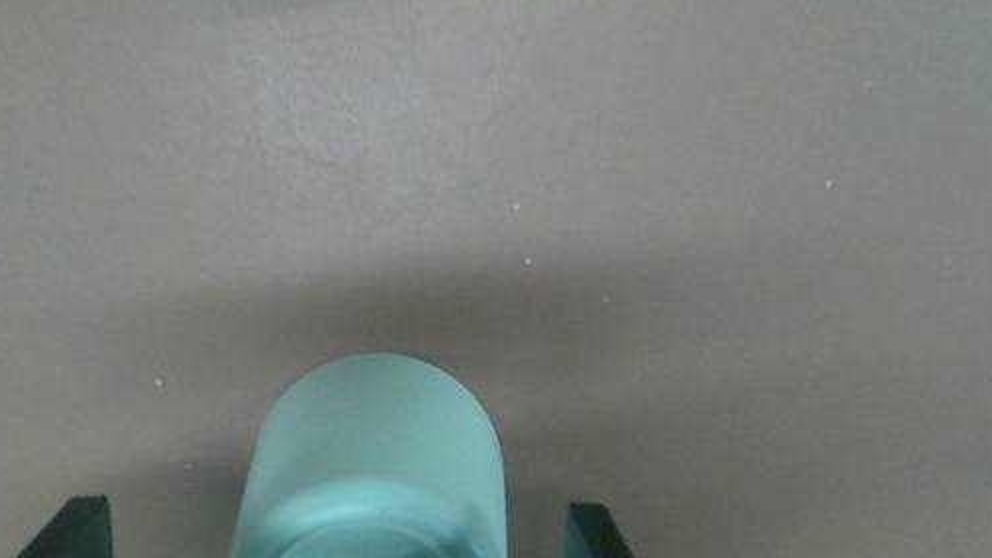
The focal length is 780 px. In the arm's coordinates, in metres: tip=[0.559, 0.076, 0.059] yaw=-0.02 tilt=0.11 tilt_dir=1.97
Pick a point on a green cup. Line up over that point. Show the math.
Green cup: pixel (369, 549)
Going straight down, the gripper lands at: (346, 522)
Error right in the picture ≈ 0.007 m
Error up in the picture ≈ 0.003 m
Picture right, in the arm's axes = (cos(yaw), sin(yaw)) = (cos(-0.02), sin(-0.02)) = (1.000, -0.020)
Picture up, in the arm's axes = (-sin(yaw), cos(yaw)) = (0.020, 1.000)
Move = error right · picture right + error up · picture up = 0.007 · (1.000, -0.020) + 0.003 · (0.020, 1.000) = (0.007, 0.003) m
Target = tip + move = (0.559, 0.076) + (0.007, 0.003) = (0.566, 0.079) m
Length of the move = √(0.007² + 0.003²) = 0.008 m
Already lined up (within 0.02 m)? 0.008 < 0.02, so yes
